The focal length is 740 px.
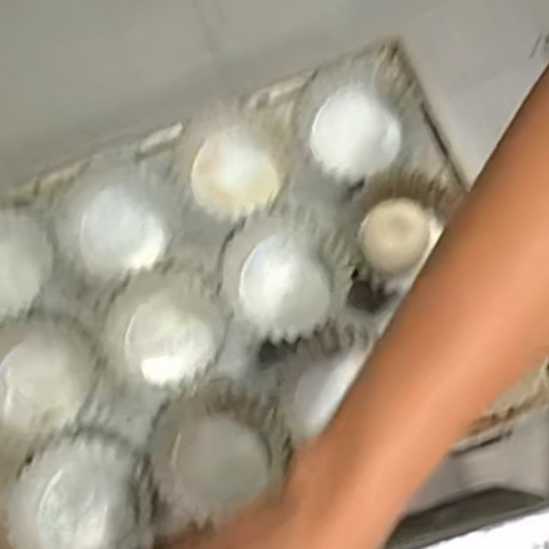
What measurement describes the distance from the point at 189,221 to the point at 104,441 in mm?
187

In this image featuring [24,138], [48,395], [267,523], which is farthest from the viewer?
[24,138]

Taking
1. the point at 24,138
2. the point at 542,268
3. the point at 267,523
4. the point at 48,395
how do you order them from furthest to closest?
the point at 24,138 → the point at 48,395 → the point at 267,523 → the point at 542,268

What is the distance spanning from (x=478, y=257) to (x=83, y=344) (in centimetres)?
37.2

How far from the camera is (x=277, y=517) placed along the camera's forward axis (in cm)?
33.6

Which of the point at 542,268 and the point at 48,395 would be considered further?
the point at 48,395

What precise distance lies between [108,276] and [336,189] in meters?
0.199

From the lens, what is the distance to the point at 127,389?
1.902 ft

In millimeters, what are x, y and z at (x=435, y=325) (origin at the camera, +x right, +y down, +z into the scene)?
(69, 22, 315)

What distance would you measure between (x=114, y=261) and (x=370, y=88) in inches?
10.27

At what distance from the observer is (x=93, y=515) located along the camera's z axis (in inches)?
21.79

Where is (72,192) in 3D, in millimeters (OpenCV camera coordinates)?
(-165, -67, 617)

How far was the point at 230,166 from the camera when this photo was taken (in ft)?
2.041

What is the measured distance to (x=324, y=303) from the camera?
59.8cm

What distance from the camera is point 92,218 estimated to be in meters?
0.608

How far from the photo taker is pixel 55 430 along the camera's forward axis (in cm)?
56.9

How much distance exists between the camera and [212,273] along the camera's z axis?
601 millimetres

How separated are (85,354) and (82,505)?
11.7 cm

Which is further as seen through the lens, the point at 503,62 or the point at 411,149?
the point at 503,62

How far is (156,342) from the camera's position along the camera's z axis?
0.590 metres

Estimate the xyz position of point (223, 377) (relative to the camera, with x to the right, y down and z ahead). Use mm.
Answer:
(-39, 79, 561)

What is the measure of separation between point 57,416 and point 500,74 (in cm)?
116.2

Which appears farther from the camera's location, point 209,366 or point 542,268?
point 209,366
